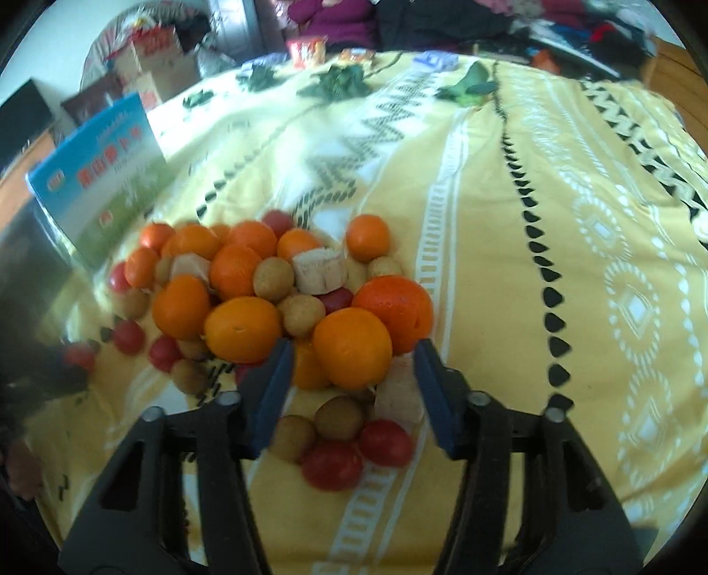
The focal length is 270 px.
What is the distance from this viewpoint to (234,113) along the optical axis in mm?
398

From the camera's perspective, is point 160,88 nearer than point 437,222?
No

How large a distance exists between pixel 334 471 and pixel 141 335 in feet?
0.56

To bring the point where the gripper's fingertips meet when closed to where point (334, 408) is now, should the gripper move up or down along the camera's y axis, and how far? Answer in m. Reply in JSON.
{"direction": "down", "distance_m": 0.026}

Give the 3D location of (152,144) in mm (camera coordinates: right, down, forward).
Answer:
(-254, -177, 249)

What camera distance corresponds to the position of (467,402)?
73 mm

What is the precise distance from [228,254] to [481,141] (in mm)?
304

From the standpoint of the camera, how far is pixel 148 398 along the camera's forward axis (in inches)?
5.19

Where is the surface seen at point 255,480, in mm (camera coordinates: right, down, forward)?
(-49, 104, 109)

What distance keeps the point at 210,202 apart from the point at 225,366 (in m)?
0.17

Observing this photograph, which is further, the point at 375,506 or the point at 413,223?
the point at 413,223

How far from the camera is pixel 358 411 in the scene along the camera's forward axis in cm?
12.2

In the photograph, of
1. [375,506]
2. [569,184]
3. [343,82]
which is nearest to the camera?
[375,506]

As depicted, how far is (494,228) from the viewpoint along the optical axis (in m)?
0.19

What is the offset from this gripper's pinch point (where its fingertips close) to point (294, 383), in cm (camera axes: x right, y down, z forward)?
(-3.1, 1.9, 1.0)

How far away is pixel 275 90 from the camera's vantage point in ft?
1.63

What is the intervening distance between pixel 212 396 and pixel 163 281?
0.09 metres

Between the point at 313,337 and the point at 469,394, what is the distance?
0.238ft

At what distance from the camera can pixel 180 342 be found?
0.15m

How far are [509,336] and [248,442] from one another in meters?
0.14

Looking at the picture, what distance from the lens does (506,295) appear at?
149mm

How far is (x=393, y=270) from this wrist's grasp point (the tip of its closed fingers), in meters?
0.06

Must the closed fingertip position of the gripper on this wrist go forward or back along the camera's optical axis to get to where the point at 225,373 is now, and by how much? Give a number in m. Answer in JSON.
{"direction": "forward", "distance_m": 0.023}

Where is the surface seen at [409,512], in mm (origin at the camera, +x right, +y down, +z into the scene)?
(28, 108, 91)

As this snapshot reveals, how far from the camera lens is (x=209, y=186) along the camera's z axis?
255 mm

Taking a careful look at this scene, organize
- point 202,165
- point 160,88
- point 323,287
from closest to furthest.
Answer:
point 323,287 → point 202,165 → point 160,88

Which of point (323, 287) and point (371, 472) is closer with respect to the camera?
point (371, 472)
